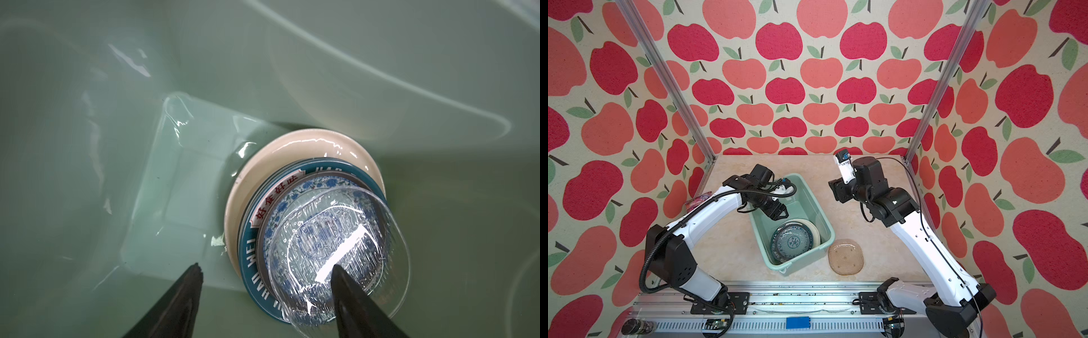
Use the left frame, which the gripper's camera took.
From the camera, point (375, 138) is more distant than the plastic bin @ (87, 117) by 3in.
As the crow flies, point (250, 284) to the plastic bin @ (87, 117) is 8in.
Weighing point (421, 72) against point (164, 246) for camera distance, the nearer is point (421, 72).
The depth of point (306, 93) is 6in.
